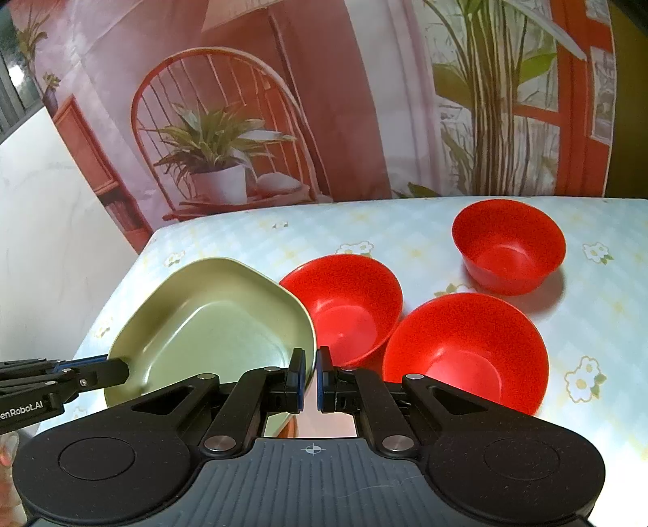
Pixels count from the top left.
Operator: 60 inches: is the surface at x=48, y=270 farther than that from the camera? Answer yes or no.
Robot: no
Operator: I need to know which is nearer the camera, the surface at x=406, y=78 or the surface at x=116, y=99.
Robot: the surface at x=406, y=78
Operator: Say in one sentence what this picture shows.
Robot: A black robot gripper is over a table with three red bowls and a pale green square dish on a flowered tablecloth.
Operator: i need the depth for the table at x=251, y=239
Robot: 18 inches
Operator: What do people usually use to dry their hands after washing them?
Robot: A towel.
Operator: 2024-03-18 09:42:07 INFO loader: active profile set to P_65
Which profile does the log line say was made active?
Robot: The active profile is P_65.
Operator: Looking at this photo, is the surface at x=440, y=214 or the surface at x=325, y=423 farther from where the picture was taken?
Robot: the surface at x=440, y=214
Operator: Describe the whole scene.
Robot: Three speckled red bowls and a shiny pale green dish sit on a light tablecloth with white flowers. Behind the table is a printed backdrop showing a wooden chair with a potted plant on it and tall green stems. Black gripper parts reach in from the bottom, and another black tool comes in from the left.
